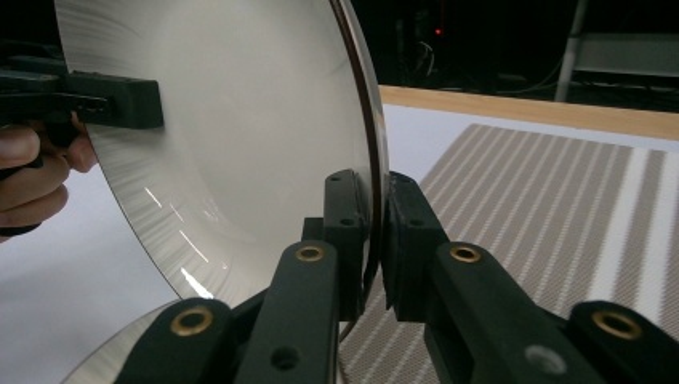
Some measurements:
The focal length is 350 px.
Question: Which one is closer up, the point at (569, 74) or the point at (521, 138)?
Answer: The point at (521, 138).

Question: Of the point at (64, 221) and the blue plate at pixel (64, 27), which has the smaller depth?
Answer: Not in view.

